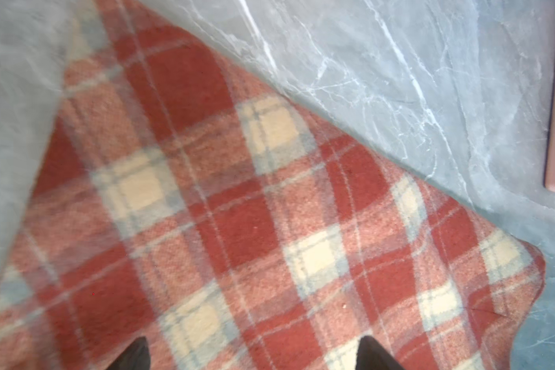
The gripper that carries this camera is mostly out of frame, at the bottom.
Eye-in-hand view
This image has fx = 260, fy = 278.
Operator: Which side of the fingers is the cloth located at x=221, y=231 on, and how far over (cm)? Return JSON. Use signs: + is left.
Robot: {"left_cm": 2.1}
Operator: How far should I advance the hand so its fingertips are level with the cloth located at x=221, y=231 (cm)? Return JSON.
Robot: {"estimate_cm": 9.3}
